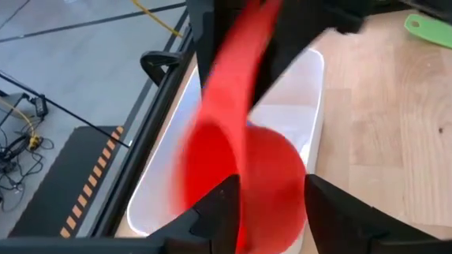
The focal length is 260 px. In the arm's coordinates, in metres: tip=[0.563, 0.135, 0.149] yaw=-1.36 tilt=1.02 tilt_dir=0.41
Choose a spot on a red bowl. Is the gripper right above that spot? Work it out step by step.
Red bowl: pixel (266, 189)
Spot straight below the gripper: (272, 189)
Gap right in the picture ~ -0.001 m
Gap up in the picture ~ -0.004 m
Picture right, in the arm's axes = (cos(yaw), sin(yaw)) = (cos(-1.36), sin(-1.36)) = (0.209, -0.978)
Picture up, in the arm's axes = (-sin(yaw), cos(yaw)) = (0.978, 0.209)
Move = gap right * picture right + gap up * picture up = -0.001 * (0.209, -0.978) + (-0.004) * (0.978, 0.209) = (-0.004, 0.000) m
New position = tip + move = (0.563, 0.135) + (-0.004, 0.000) = (0.559, 0.135) m
Distance to move = sqrt((-0.004)**2 + 0.000**2) = 0.004 m
Lined up (within 0.02 m)? 0.004 < 0.02, so yes
